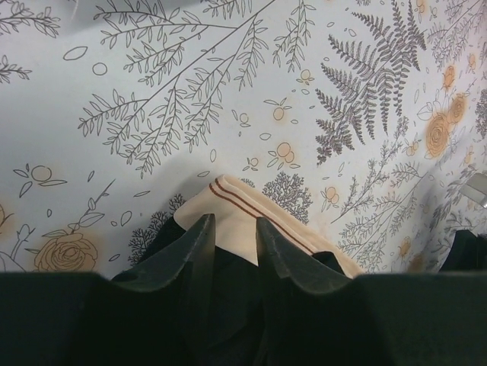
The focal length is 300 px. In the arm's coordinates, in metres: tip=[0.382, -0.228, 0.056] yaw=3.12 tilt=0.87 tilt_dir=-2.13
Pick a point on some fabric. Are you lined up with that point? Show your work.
Fabric: at (236, 203)
Spot straight below the gripper: (211, 210)
Error right in the picture: about 0.016 m
Error up in the picture: about 0.002 m
Picture right, in the arm's axes = (cos(yaw), sin(yaw)) = (cos(3.12), sin(3.12)) = (-1.000, 0.022)
Picture up, in the arm's axes = (-sin(yaw), cos(yaw)) = (-0.022, -1.000)
Move = error right * picture right + error up * picture up = 0.016 * (-1.000, 0.022) + 0.002 * (-0.022, -1.000) = (-0.016, -0.002) m
Target = tip + move = (0.382, -0.228) + (-0.016, -0.002) = (0.366, -0.230) m
Distance to move = sqrt((-0.016)^2 + (-0.002)^2) = 0.016 m
Lined up (within 0.02 m)? 0.016 < 0.02, so yes
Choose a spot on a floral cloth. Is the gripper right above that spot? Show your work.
Floral cloth: at (344, 107)
Spot straight below the gripper: (211, 210)
Error right in the picture: about 0.113 m
Error up in the picture: about 0.064 m
Picture right, in the arm's axes = (cos(yaw), sin(yaw)) = (cos(3.12), sin(3.12)) = (-1.000, 0.022)
Picture up, in the arm's axes = (-sin(yaw), cos(yaw)) = (-0.022, -1.000)
Move = error right * picture right + error up * picture up = 0.113 * (-1.000, 0.022) + 0.064 * (-0.022, -1.000) = (-0.114, -0.062) m
Target = tip + move = (0.382, -0.228) + (-0.114, -0.062) = (0.268, -0.290) m
Distance to move = sqrt((-0.114)^2 + (-0.062)^2) = 0.130 m
Lined up (within 0.02 m)? 0.130 >= 0.02, so no
